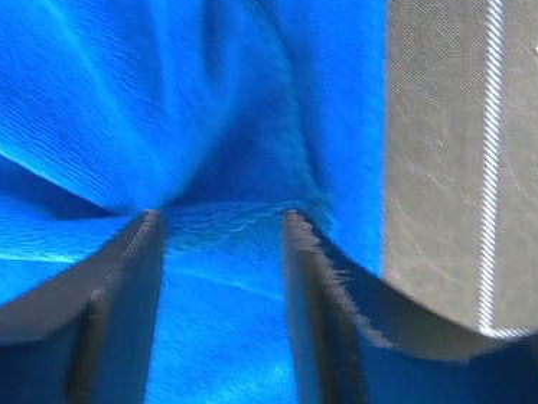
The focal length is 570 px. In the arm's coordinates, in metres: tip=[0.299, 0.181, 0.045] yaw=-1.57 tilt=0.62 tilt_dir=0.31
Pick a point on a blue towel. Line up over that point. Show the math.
Blue towel: pixel (51, 26)
Going straight down, the gripper lands at: (228, 217)
Error right in the image ≈ -0.049 m
Error up in the image ≈ 0.051 m
Image right, in the arm's axes = (cos(yaw), sin(yaw)) = (cos(-1.57), sin(-1.57)) = (0.001, -1.000)
Image up, in the arm's axes = (-sin(yaw), cos(yaw)) = (1.000, 0.001)
Move = error right × image right + error up × image up = -0.049 × (0.001, -1.000) + 0.051 × (1.000, 0.001) = (0.051, 0.049) m
New position = tip + move = (0.299, 0.181) + (0.051, 0.049) = (0.350, 0.230) m
Length of the move = √(0.051² + 0.049²) = 0.071 m
Lined up before the move (within 0.02 m)? 0.071 ≥ 0.02, so no
